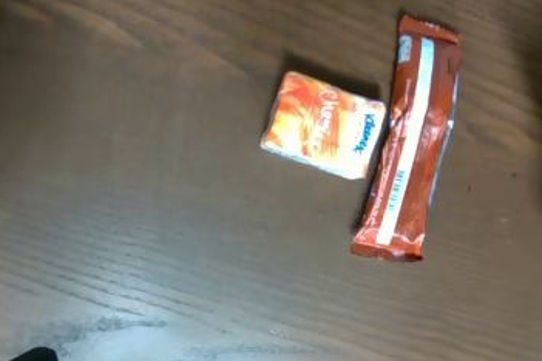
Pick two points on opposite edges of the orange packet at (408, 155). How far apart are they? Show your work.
Real size ≈ 17.2 cm
Edge pixels: (386, 258), (437, 24)
Size in pixels = √((437 - 386)² + (258 - 24)²) = 239 px
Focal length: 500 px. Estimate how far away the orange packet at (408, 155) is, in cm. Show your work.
Depth = focal length · real size / size in pixels = 500 · 17.2 / 239 = 36.0 cm
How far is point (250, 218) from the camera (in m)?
0.36
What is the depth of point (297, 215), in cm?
36.5
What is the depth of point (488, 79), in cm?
37.9
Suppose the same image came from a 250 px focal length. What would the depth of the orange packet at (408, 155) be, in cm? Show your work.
Depth = focal length · real size / size in pixels = 250 · 17.2 / 239 = 18.0 cm
